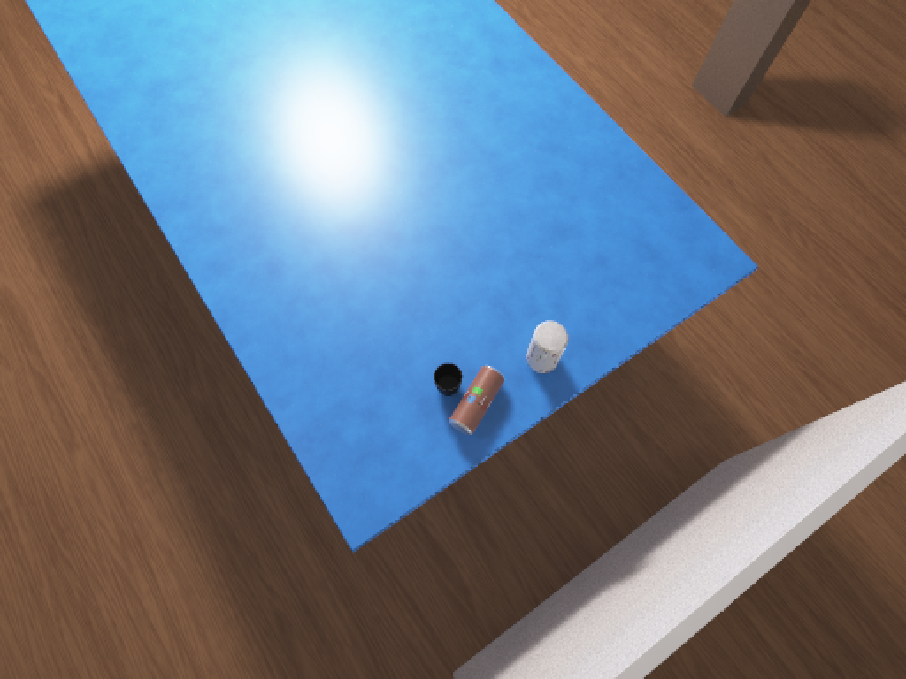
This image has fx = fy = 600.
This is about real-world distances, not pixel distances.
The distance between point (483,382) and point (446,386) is 8.6 centimetres.
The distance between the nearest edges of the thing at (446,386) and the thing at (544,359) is 14.2 centimetres.
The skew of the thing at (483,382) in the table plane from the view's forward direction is 30°.
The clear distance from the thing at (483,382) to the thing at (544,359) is 6.4 centimetres.
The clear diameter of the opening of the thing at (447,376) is 5.2 centimetres.
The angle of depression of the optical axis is 68°.
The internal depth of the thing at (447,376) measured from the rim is 5.4 centimetres.
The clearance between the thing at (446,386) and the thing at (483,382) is 1.6 centimetres.
